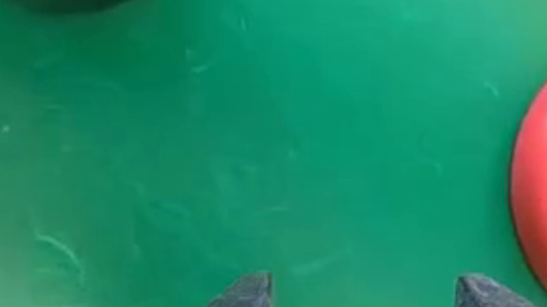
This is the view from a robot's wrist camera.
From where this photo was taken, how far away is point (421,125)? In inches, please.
Around 12.1 inches.

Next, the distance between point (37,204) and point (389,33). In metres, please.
Around 0.173 metres.

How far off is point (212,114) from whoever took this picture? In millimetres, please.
Around 295 millimetres.

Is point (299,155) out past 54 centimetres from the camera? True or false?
False.

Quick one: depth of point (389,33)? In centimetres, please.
Around 31.2 centimetres.

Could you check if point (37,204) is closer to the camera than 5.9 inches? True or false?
False.

